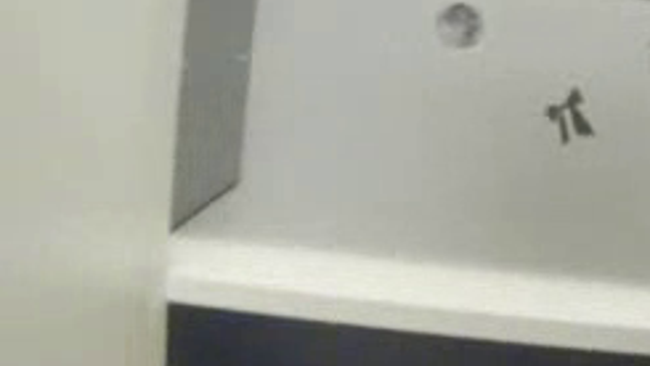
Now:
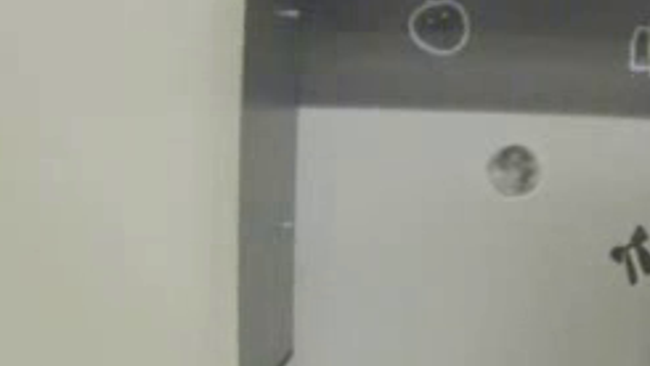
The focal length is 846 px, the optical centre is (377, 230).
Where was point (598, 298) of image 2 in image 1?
[528, 149]
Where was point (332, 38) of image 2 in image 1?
out of view
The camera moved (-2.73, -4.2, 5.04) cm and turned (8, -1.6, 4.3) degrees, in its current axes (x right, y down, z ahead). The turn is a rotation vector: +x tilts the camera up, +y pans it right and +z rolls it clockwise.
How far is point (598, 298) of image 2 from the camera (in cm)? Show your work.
Match in image 1: (528, 149)
Lens distortion: too large to triangulate
Depth ≈ 61.4 cm
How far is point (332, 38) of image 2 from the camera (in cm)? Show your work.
Match in image 1: out of view, so can't triangulate
Depth ≈ 60.3 cm
